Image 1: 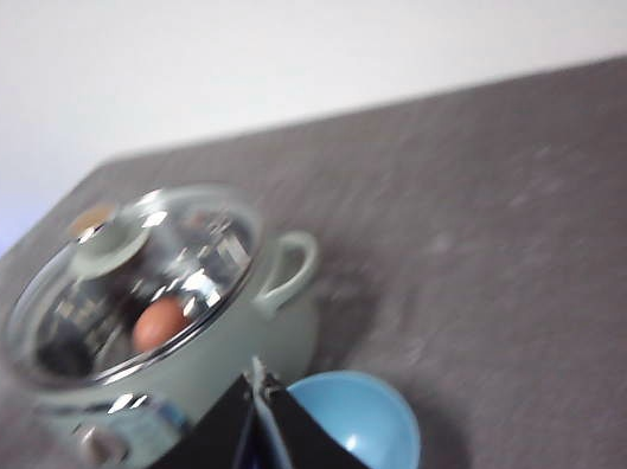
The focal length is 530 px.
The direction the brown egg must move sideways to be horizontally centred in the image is right.
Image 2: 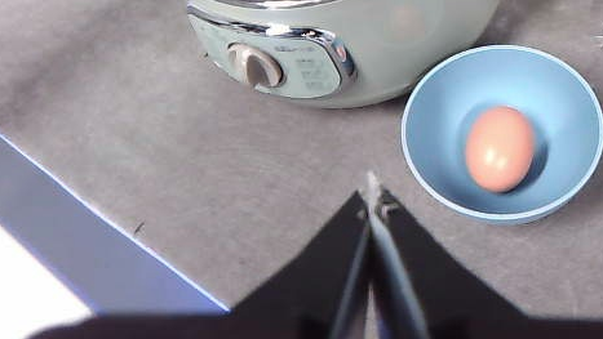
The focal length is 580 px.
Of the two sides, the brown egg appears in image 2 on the right.
